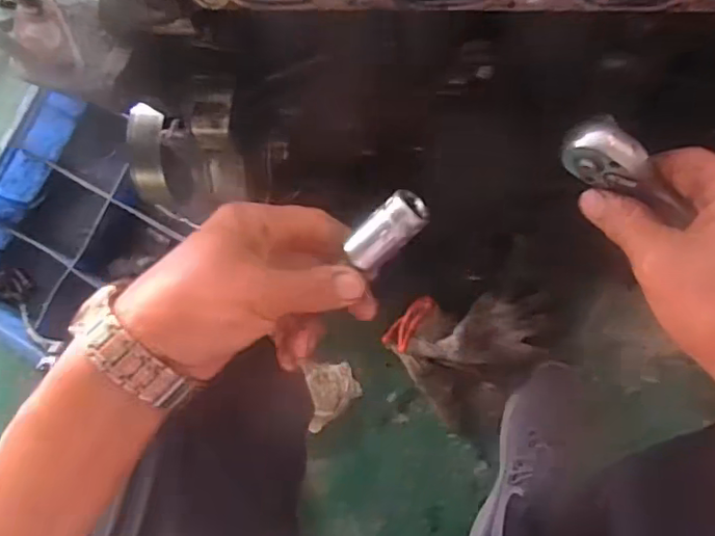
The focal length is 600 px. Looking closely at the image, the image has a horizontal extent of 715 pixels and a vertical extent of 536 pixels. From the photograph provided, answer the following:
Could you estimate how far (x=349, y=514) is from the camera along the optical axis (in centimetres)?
73.5

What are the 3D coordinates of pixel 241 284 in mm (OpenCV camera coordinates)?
(-52, 7, 267)

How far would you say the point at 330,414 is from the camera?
29.56 inches

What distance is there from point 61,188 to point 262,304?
72.3cm

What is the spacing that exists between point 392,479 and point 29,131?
65.3cm

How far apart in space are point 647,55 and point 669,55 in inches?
0.51

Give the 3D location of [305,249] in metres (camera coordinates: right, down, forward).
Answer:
(-0.027, -0.009, 0.306)

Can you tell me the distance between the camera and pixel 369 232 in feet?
0.950

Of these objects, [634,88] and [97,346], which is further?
[634,88]

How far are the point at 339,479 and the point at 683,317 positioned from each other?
55.3 centimetres

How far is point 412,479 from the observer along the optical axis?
29.35 inches

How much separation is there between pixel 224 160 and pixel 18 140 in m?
0.508

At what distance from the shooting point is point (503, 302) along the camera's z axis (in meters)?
0.690

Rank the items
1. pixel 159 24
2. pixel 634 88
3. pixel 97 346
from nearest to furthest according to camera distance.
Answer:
pixel 97 346
pixel 159 24
pixel 634 88

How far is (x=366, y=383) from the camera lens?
768mm

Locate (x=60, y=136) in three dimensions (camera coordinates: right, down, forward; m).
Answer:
(-0.423, -0.187, 0.850)

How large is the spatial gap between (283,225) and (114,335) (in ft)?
0.306

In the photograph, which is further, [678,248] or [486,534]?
[486,534]

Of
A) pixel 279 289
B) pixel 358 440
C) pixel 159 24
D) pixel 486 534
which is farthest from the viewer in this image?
pixel 358 440

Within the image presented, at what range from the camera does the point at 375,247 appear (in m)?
0.290

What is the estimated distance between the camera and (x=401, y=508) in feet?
2.411

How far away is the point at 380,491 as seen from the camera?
74.2cm
